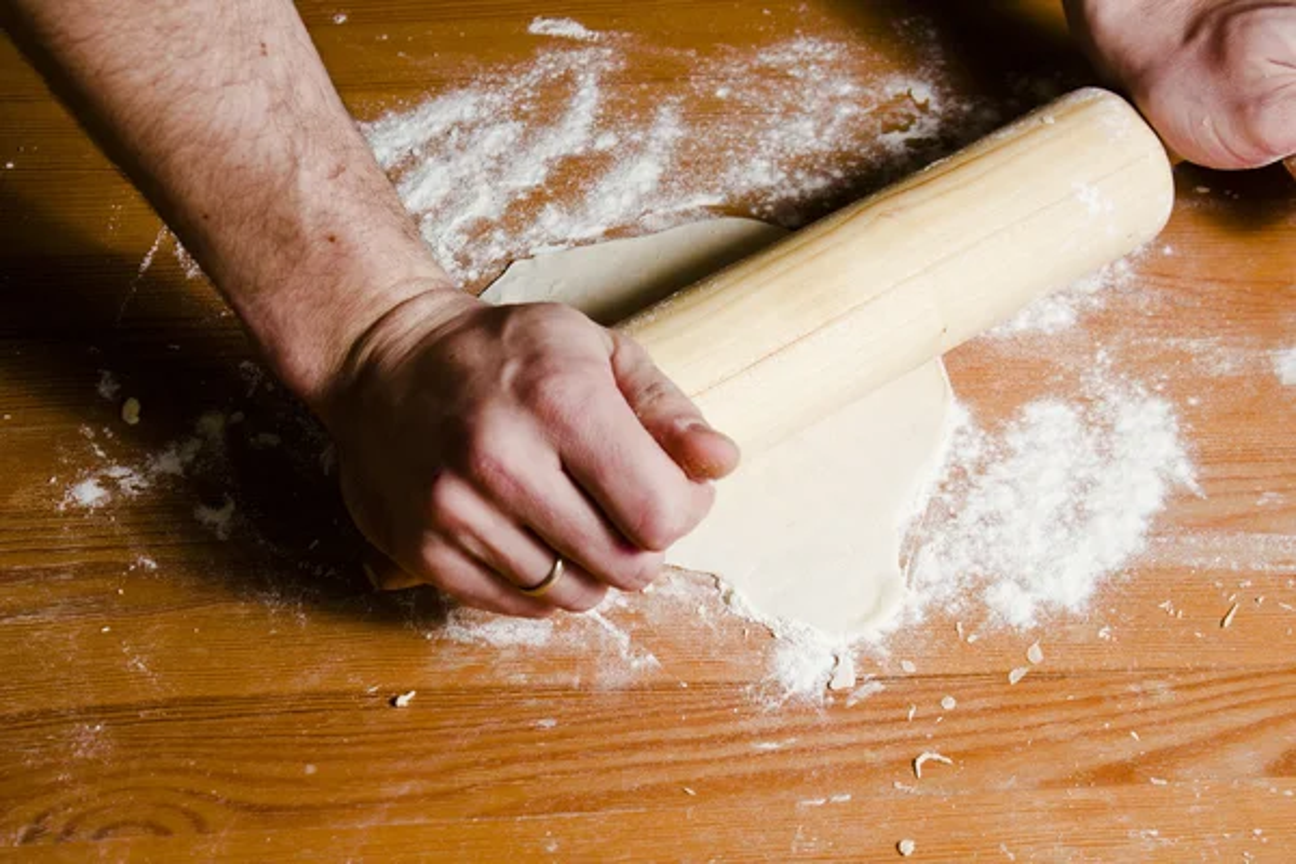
### For my lab report, what is the width of the raw dough?
approximately 13.7 centimeters

### Determine whether the wooden rolling pin is wider than 3 centimeters. Reply YES or NO.
YES

### depth of the wooden rolling pin
approximately 53.2 centimeters

